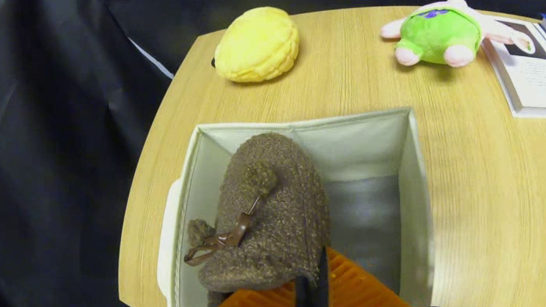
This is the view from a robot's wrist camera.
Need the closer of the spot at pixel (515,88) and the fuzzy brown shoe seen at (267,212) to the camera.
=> The nearer one is the fuzzy brown shoe seen at (267,212).
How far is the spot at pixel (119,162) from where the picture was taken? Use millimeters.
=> Close to 817 mm.
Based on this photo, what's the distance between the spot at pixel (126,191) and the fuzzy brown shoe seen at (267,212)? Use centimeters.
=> Looks like 91.2 cm.
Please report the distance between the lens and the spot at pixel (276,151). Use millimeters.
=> Estimated at 165 mm.
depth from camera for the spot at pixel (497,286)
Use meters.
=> Somewhere near 0.184 m.
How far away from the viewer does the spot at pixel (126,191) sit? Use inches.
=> 33.2 in, roughly.
